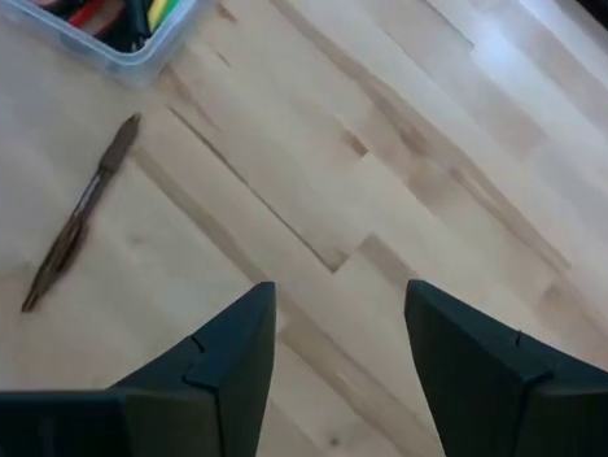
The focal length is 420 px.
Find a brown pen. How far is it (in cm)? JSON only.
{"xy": [79, 214], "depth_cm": 26.9}
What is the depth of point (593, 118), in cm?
37.0
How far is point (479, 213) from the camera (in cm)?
32.7
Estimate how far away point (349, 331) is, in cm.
28.7
